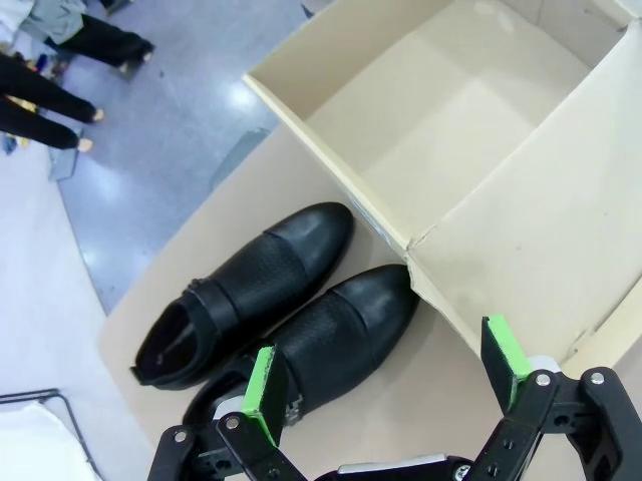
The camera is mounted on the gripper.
Give the depth of pixel (332, 51) relative to the camera. Measure in centimeters. Leave out the unit.
=> 33.8
Give the depth of pixel (488, 156) relative to the camera. Measure in centimeters. Leave out the unit.
=> 34.1
Give the depth of pixel (107, 303) relative to the camera. Measure in centimeters. Leave out the unit.
=> 167.2
Give the depth of pixel (559, 306) relative to the camera. Measure in centimeters. Leave out the unit.
=> 26.4
Give the depth of pixel (469, 410) relative to the camera. Measure in centimeters. Leave out the unit.
=> 31.7
Give the depth of pixel (575, 104) relative to the camera. Measure in centimeters. Leave out the unit.
=> 21.1
How far off is pixel (435, 362) from whoever took this picture? Measure in centimeters. Leave out the unit.
=> 33.5
What distance is there between pixel (435, 362) and pixel (469, 410)? Measure in centimeters. Leave out the unit.
=> 6.3
